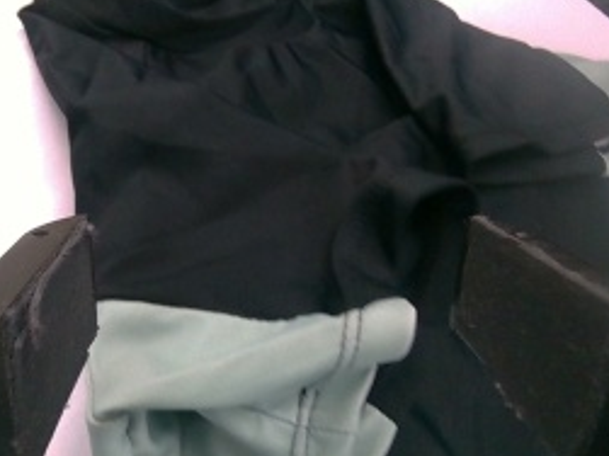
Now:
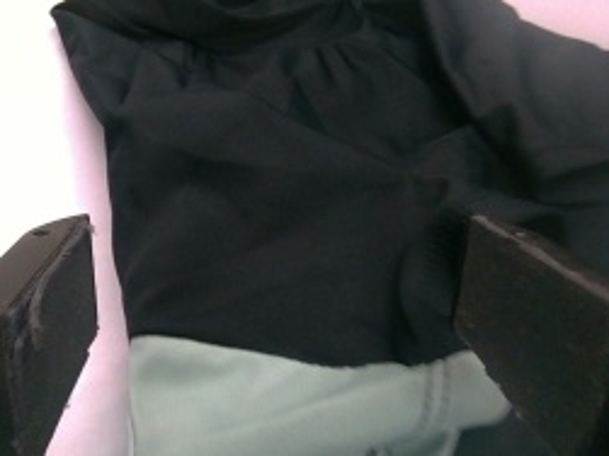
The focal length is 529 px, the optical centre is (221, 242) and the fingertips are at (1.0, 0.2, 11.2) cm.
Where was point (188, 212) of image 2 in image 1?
[144, 192]
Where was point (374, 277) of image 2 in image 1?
[312, 246]
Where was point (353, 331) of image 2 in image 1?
[288, 289]
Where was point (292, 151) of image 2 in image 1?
[239, 136]
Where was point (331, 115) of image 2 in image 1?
[280, 106]
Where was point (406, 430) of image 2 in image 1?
[326, 367]
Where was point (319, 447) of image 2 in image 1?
[251, 384]
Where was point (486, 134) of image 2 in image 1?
[423, 123]
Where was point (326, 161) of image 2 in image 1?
[270, 145]
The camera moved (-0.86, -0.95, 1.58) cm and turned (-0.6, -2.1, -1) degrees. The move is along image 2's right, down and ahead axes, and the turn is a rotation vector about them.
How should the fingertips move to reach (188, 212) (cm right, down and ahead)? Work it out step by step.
In image 1: (144, 192)
Lens distortion: small
Corrected for the turn = (144, 192) rotated by (0.6, 2.1, 1) degrees = (165, 185)
Shift in y = 185 − 212 = -27 px
Pixels from centre = 185 − 242 = -57 px
Depth = (focal length × move down − pixels from centre × move ahead) / shift = (529 × (-0.95) − (-57) × 1.58) / (-27) = (-502.55 − (-90.06)) / (-27) = -412.49 / (-27) = 15.3 cm
Right of the camera = (x − centre x) × depth / focal length = (188 − 221) × 15.3 / 529 = -1.0 cm
Down from the camera = (y − centre y) × depth / focal length = (212 − 242) × 15.3 / 529 = -0.9 cm
Offset = (right, down, depth) − fingertips = (-1.0, -0.9, 15.3) − (1.0, 0.2, 11.2) = (-2.0, -1.1, 4.1) cm
Between the fingers? no
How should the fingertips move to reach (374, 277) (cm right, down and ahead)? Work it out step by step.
In image 1: (312, 246)
Lens distortion: small
Corrected for the turn = (312, 246) rotated by (0.6, 2.1, 1) degrees = (332, 242)
Shift in x = 332 − 374 = -42 px
Pixels from centre = 332 − 221 = 111 px
Depth = (focal length × move right − pixels from centre × move ahead) / shift = (529 × (-0.86) − 111 × 1.58) / (-42) = (-454.94 − 175.38) / (-42) = -630.32 / (-42) = 15.0 cm
Right of the camera = (x − centre x) × depth / focal length = (374 − 221) × 15.0 / 529 = 4.3 cm
Down from the camera = (y − centre y) × depth / focal length = (277 − 242) × 15.0 / 529 = 1.0 cm
Offset = (right, down, depth) − fingertips = (4.3, 1.0, 15.0) − (1.0, 0.2, 11.2) = (3.3, 0.8, 3.8) cm
Between the fingers? no
